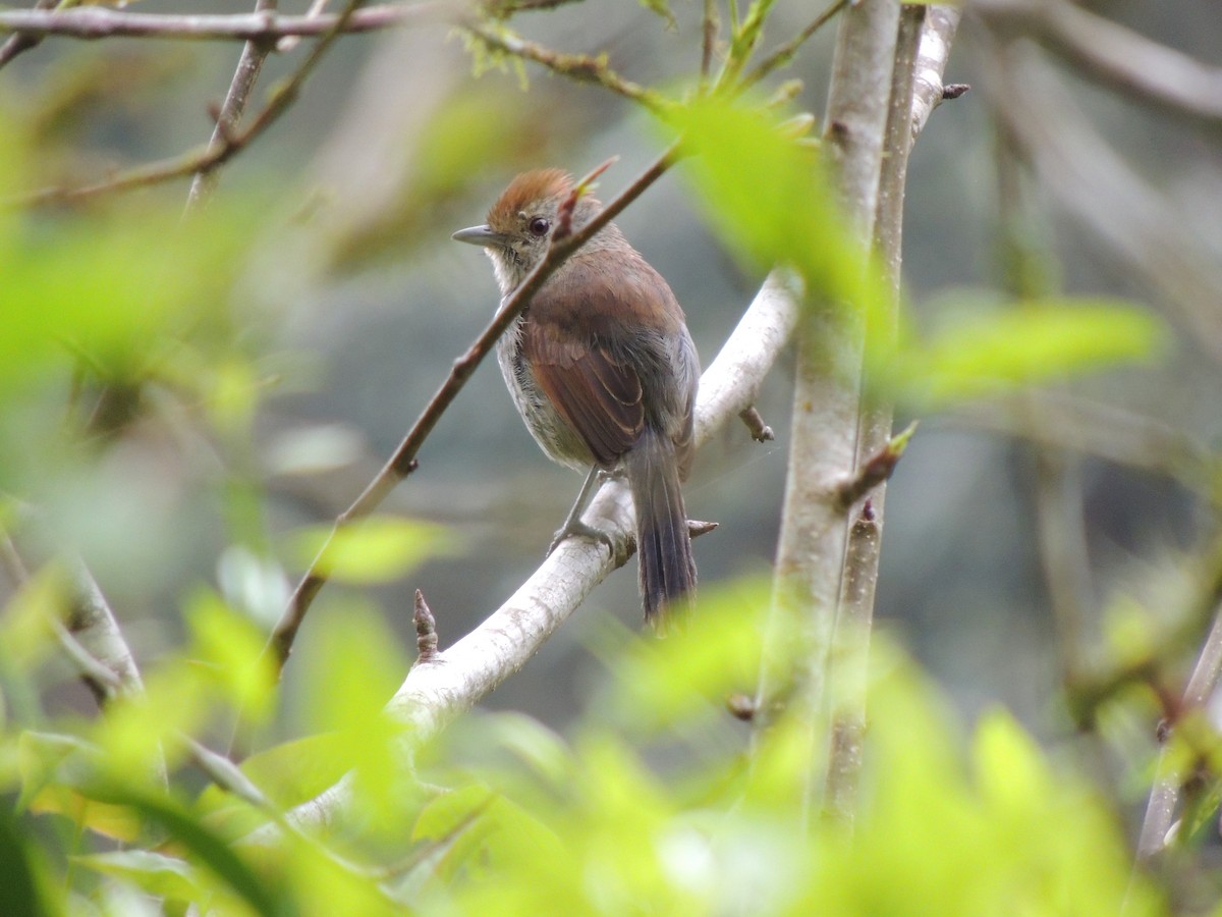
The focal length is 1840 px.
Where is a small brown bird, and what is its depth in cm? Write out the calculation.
Location: (600, 371)
Edges: (526, 172), (684, 601)
Size in pixels = sqrt((684 - 526)**2 + (601 - 172)**2) = 457 px
True size ~ 14.3 cm
Depth = focal length * true size / size in pixels = 1840 * 14.3 / 457 = 57.6 cm
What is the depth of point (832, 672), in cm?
26.8
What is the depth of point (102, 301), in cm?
20.8
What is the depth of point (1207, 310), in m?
0.275
